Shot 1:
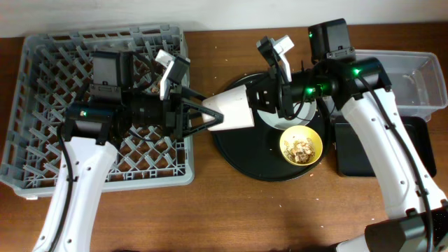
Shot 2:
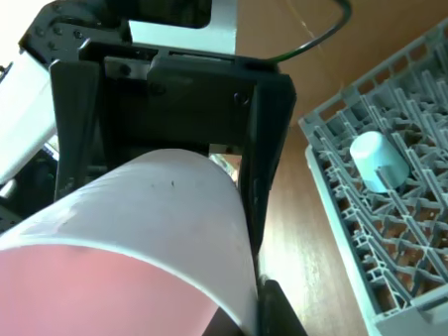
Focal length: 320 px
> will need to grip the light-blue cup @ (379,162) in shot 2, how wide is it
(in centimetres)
6.9 centimetres
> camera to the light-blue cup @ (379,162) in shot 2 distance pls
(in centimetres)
50.5 centimetres
